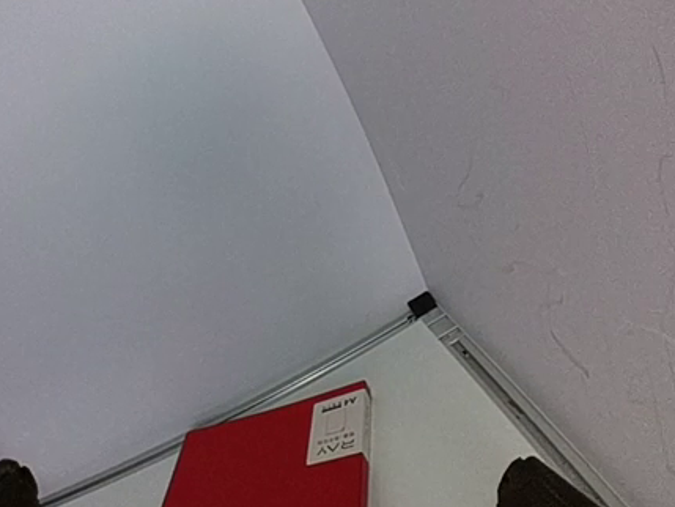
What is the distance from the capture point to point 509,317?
0.432 metres

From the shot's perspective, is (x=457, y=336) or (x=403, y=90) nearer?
(x=403, y=90)

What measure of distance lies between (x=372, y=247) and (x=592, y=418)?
33.4 centimetres

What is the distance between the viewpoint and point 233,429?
1.920 feet

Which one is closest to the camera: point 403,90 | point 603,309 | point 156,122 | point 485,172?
point 603,309

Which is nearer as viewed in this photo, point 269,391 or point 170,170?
point 170,170

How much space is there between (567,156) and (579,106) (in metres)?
0.035

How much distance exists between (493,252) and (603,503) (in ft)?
0.701

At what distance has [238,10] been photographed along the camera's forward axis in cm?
48.6

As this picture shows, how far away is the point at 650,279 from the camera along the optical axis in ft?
0.730

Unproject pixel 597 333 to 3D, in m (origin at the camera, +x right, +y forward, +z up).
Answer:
(0.156, 0.299, -0.048)

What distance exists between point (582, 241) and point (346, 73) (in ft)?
1.040

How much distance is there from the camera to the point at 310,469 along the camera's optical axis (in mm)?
486

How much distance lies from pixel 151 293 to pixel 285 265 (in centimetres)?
15.2

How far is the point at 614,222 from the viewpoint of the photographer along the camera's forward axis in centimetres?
23.1

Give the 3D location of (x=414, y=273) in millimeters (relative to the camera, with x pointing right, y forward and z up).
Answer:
(94, 657, -24)

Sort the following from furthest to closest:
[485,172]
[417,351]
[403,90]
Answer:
1. [417,351]
2. [403,90]
3. [485,172]

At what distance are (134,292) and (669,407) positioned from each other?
0.508m

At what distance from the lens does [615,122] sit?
19.4 centimetres

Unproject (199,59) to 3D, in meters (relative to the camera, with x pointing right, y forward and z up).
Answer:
(-0.133, 0.493, 0.190)

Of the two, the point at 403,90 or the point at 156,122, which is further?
the point at 156,122

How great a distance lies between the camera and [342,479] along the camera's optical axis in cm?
45.9

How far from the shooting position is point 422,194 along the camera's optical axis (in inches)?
19.59
